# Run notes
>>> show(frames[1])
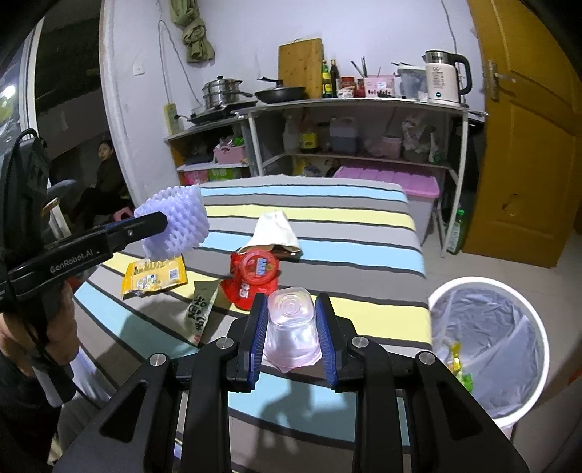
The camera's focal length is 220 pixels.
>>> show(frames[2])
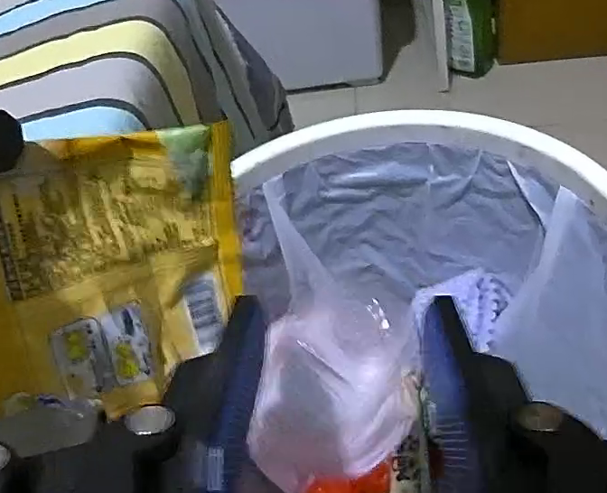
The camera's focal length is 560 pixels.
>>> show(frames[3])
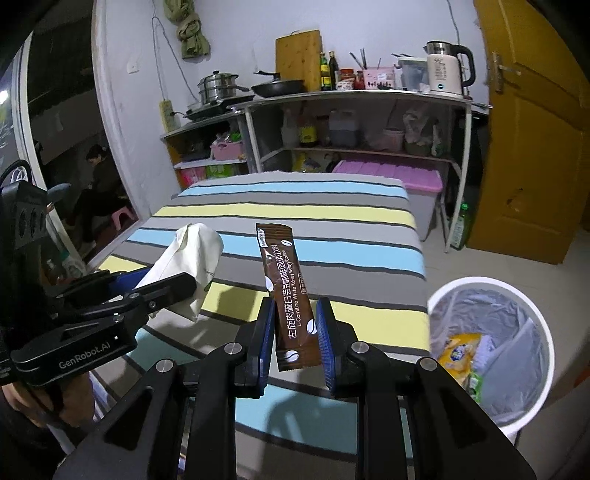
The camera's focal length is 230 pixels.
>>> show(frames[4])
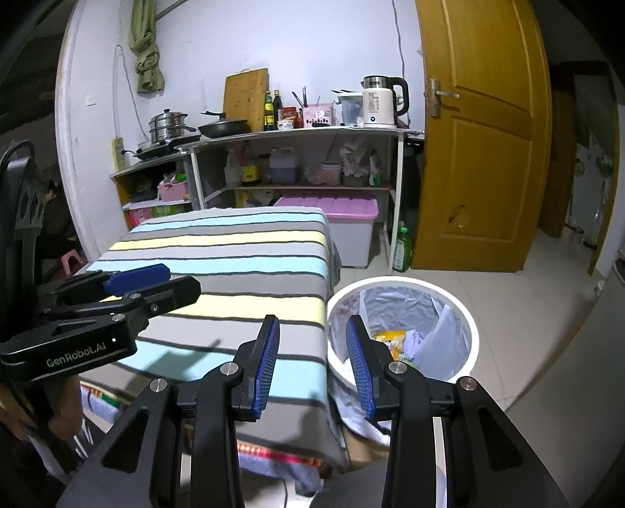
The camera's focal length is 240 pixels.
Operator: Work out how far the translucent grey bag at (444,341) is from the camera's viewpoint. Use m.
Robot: 0.355
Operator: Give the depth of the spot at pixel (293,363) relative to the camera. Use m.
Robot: 0.235
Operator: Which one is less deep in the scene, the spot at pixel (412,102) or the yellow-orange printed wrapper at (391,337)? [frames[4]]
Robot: yellow-orange printed wrapper at (391,337)
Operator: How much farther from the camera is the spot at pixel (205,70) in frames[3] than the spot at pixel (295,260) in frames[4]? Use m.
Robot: 0.884
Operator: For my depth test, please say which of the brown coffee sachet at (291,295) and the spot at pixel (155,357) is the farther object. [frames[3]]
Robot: spot at pixel (155,357)
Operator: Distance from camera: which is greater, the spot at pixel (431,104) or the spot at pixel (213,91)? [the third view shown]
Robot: spot at pixel (213,91)
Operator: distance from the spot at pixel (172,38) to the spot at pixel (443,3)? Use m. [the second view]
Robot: 0.707
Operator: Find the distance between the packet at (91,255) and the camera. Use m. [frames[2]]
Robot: 0.166
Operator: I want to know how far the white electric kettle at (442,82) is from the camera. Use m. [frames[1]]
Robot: 0.520
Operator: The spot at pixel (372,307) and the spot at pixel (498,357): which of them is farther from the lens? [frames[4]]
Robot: spot at pixel (498,357)
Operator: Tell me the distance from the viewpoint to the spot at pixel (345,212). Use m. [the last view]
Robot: 1.129
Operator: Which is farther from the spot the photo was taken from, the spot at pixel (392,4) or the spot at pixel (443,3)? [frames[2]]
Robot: spot at pixel (392,4)
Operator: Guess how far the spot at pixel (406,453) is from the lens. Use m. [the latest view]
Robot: 0.044
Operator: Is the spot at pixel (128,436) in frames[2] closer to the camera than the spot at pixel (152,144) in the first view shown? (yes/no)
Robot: Yes.
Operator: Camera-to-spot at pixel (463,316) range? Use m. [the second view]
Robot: 0.324
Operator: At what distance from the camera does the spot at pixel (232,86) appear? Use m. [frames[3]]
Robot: 1.007
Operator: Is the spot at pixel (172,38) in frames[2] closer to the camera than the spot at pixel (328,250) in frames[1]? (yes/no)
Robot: No.
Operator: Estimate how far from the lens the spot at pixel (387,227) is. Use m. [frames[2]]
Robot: 0.341
